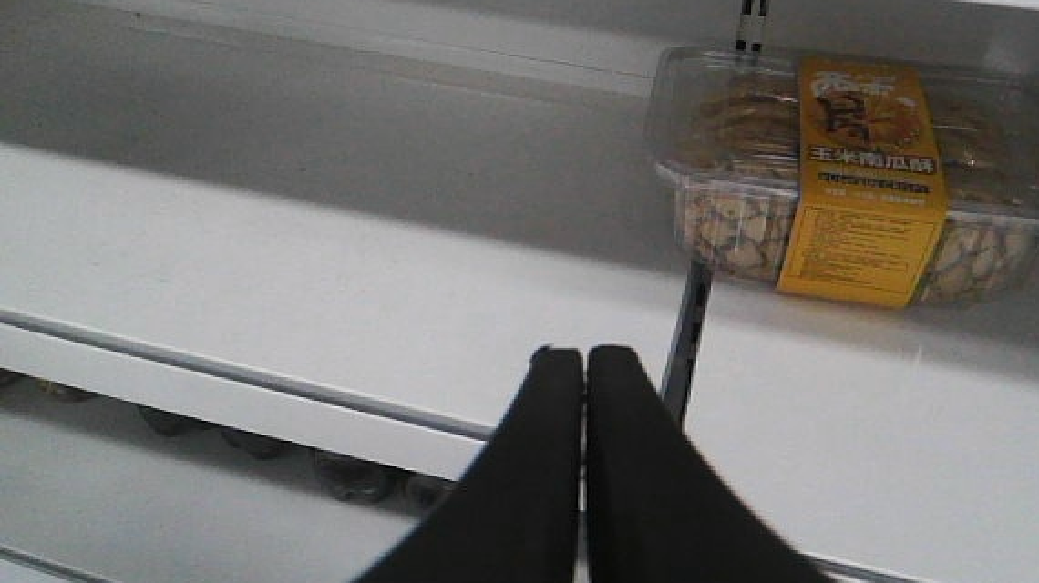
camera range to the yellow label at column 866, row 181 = 47 centimeters
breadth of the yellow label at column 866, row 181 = 7 centimeters
